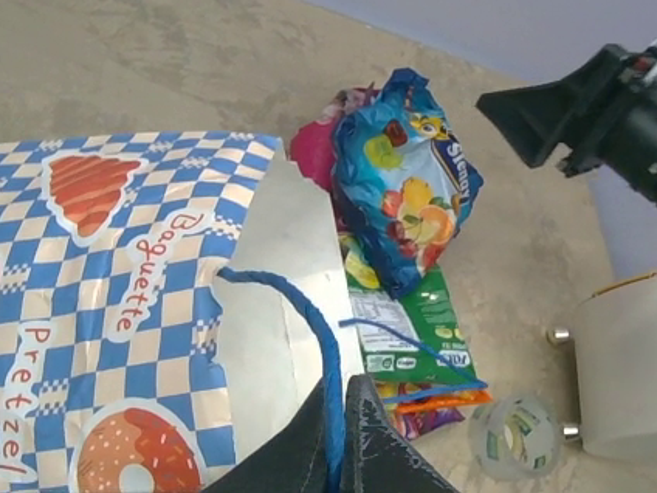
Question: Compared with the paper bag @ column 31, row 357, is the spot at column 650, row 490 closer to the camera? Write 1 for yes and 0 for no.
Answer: 0

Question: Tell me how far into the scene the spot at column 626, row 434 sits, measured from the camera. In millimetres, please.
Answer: I'd say 595 millimetres.

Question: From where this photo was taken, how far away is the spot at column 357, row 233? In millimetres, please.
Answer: Roughly 580 millimetres.

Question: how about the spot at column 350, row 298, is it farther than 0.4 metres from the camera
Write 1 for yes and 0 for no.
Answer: 1

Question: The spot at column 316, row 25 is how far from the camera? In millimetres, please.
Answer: It's about 765 millimetres away.

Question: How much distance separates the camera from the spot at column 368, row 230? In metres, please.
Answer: That's 0.566 metres.

